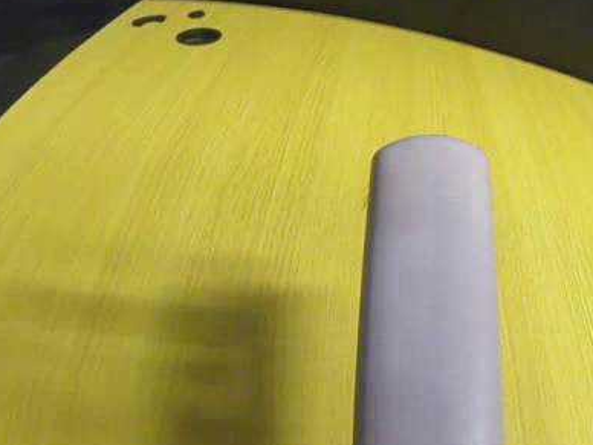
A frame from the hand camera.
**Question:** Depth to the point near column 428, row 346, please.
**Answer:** 4.4 in

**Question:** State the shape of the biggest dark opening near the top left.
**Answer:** It looks like an oval from this angle.

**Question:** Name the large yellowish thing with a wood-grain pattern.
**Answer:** A desktop.

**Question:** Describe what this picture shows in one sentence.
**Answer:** A smooth, pale grey elongated object extends over a yellowish wood-grain desktop that has a few dark holes near its far-left corner.

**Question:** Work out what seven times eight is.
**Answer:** Seven times eight is fifty-six.

